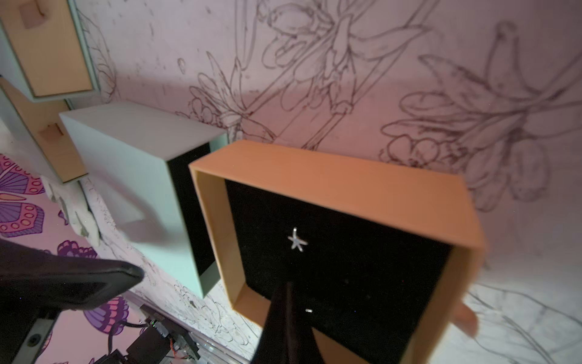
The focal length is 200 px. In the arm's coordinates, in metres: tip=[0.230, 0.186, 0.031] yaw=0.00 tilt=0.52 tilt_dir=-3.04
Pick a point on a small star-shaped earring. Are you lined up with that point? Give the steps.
Small star-shaped earring: at (298, 241)
Where the gripper would land: (310, 254)
Error right in the image ~ 0.002 m
Error up in the image ~ 0.027 m
Image right, in the arm's axes = (cos(yaw), sin(yaw)) = (cos(0.00), sin(0.00)) = (1.000, 0.000)
Image up, in the arm's axes = (-sin(yaw), cos(yaw)) = (0.000, 1.000)
Move = error right * image right + error up * image up = 0.002 * (1.000, 0.000) + 0.027 * (0.000, 1.000) = (0.002, 0.027) m
Target = tip + move = (0.230, 0.186) + (0.002, 0.027) = (0.232, 0.213) m
Length of the move = sqrt(0.002**2 + 0.027**2) = 0.027 m
Lined up (within 0.02 m)? 0.027 >= 0.02, so no
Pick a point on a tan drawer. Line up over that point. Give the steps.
Tan drawer: at (45, 46)
Where the gripper would land: (310, 254)
Error right in the image ~ -0.167 m
Error up in the image ~ 0.094 m
Image right, in the arm's axes = (cos(yaw), sin(yaw)) = (cos(0.00), sin(0.00)) = (1.000, 0.000)
Image up, in the arm's axes = (-sin(yaw), cos(yaw)) = (0.000, 1.000)
Move = error right * image right + error up * image up = -0.167 * (1.000, 0.000) + 0.094 * (0.000, 1.000) = (-0.167, 0.094) m
Target = tip + move = (0.230, 0.186) + (-0.167, 0.094) = (0.063, 0.280) m
Length of the move = sqrt((-0.167)**2 + 0.094**2) = 0.192 m
Lined up before the move (within 0.02 m)? 0.192 >= 0.02, so no
